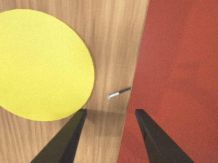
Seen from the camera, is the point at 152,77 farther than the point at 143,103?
No

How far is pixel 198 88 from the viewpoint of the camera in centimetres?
87.4

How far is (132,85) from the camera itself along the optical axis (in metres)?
0.831

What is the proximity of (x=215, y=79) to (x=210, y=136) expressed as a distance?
582 mm

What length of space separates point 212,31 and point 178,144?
975mm

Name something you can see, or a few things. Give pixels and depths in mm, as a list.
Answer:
- coaster [42,66]: 101 mm
- bolt [118,93]: 115 mm

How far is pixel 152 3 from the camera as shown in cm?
66.2

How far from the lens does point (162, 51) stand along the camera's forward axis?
2.490 ft

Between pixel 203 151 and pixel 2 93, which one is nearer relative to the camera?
pixel 2 93

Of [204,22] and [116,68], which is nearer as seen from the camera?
[116,68]

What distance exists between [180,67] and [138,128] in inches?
23.00

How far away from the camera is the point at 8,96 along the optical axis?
10.9 cm

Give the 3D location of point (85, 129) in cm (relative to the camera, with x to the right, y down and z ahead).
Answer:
(-2.8, 5.7, 13.3)

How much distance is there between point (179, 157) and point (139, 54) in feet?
2.459

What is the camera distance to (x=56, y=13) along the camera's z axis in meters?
0.092

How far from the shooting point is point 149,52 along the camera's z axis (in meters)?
0.756

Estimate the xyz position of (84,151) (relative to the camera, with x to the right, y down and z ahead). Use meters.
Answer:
(-0.031, 0.089, 0.144)

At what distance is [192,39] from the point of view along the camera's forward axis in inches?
29.30
